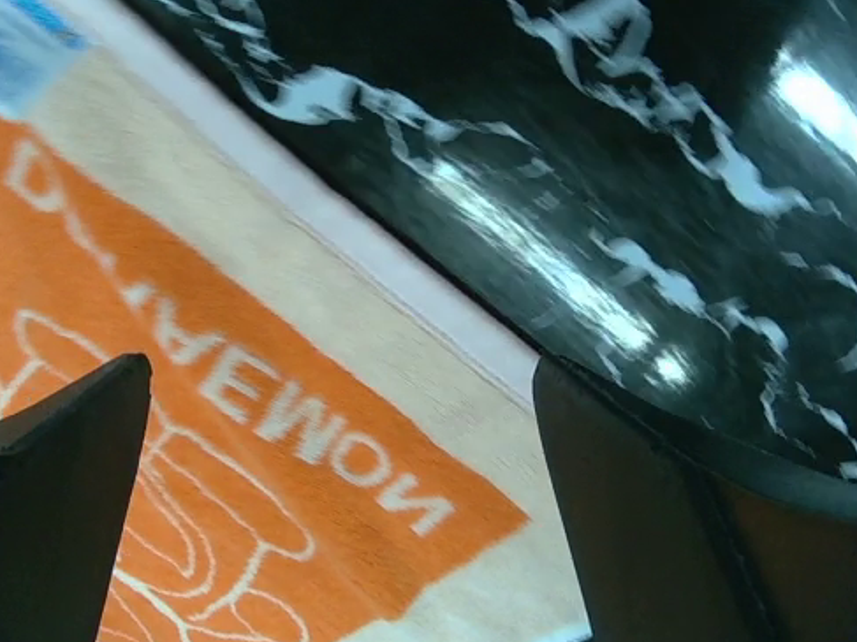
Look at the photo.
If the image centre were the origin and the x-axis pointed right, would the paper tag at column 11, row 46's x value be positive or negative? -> negative
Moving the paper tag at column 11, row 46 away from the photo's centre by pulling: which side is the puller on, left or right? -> left
